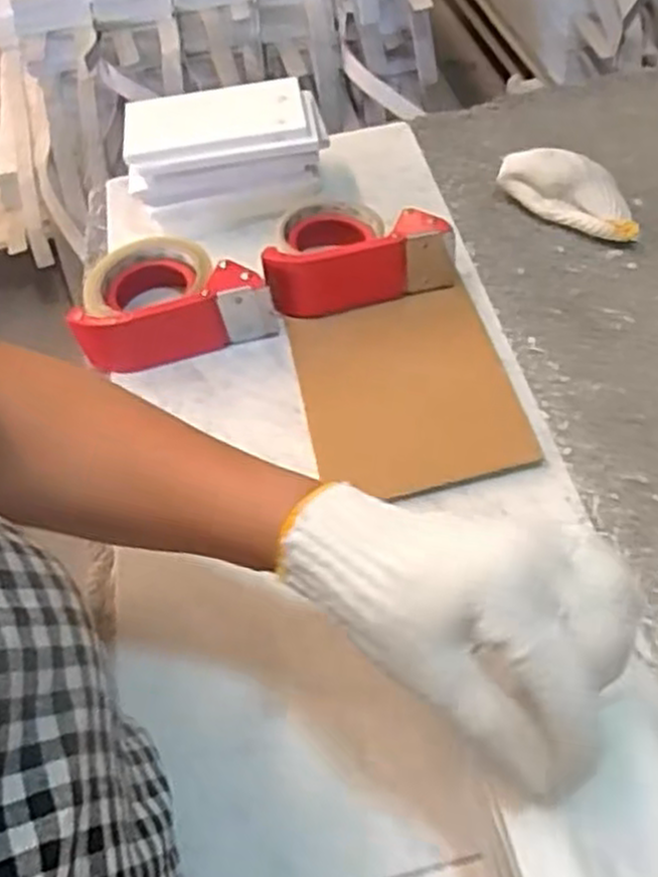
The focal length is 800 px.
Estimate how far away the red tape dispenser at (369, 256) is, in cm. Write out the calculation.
Endpoints: (262, 270), (454, 244)
True span ≈ 15.7 cm
Apparent span = √((454 − 262)² + (270 − 244)²) = 194 px
Distance = focal length × true span / apparent span = 800 × 15.7 / 194 = 64.7 cm
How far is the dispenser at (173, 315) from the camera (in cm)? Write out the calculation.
Endpoints: (69, 329), (263, 276)
True span ≈ 15.8 cm
Apparent span = √((263 − 69)² + (329 − 276)²) = 201 px
Distance = focal length × true span / apparent span = 800 × 15.8 / 201 = 62.9 cm
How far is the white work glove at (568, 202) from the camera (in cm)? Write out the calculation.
Endpoints: (497, 174), (638, 225)
True span ≈ 13.0 cm
Apparent span = √((638 − 497)² + (225 − 174)²) = 150 px
Distance = focal length × true span / apparent span = 800 × 13.0 / 150 = 69.3 cm
